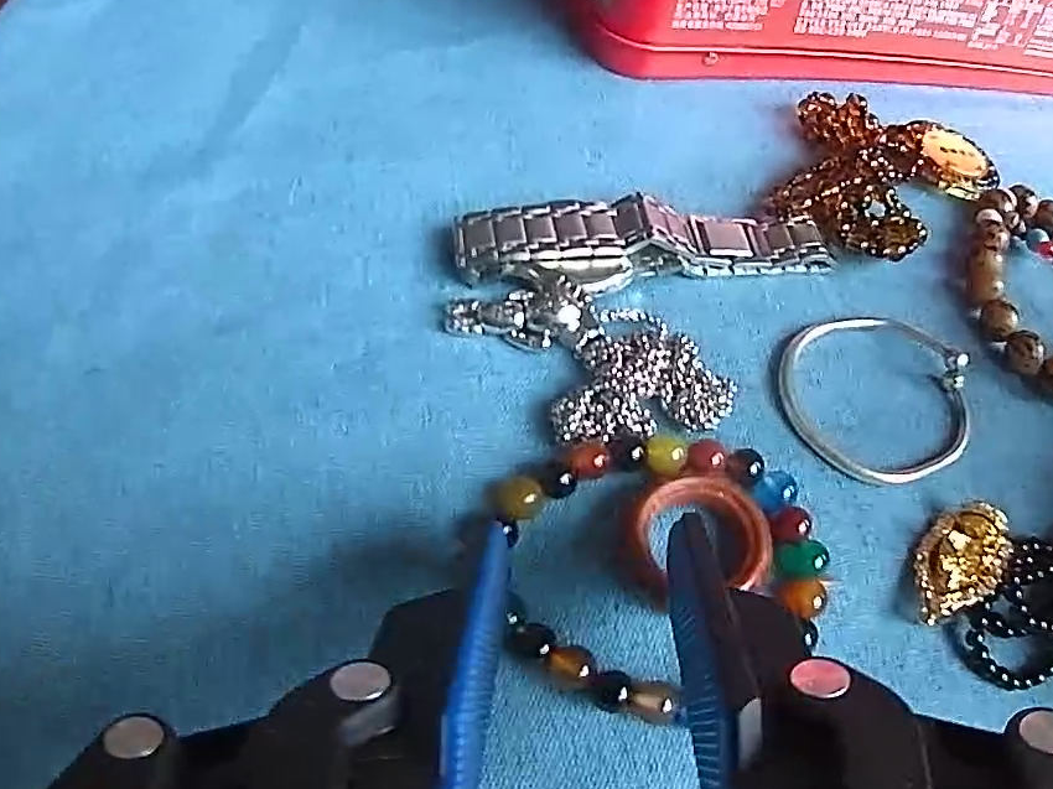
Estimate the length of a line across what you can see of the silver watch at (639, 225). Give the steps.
Actual span: about 2.0 cm
Opposite edges: (637, 192), (644, 273)
Apparent span = sqrt((644 - 637)^2 + (273 - 192)^2) = 81 px
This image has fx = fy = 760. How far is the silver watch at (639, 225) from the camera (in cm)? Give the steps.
Distance = focal length * actual span / apparent span = 760 * 2.0 / 81 = 18.8 cm
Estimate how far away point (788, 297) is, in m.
0.184
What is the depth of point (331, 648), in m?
0.120
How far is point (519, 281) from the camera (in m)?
0.174
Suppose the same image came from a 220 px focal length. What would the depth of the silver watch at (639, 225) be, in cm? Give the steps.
Distance = focal length * actual span / apparent span = 220 * 2.0 / 81 = 5.4 cm
